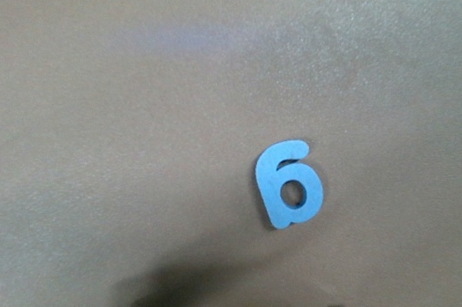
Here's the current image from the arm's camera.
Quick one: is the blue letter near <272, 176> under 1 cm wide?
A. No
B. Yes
A
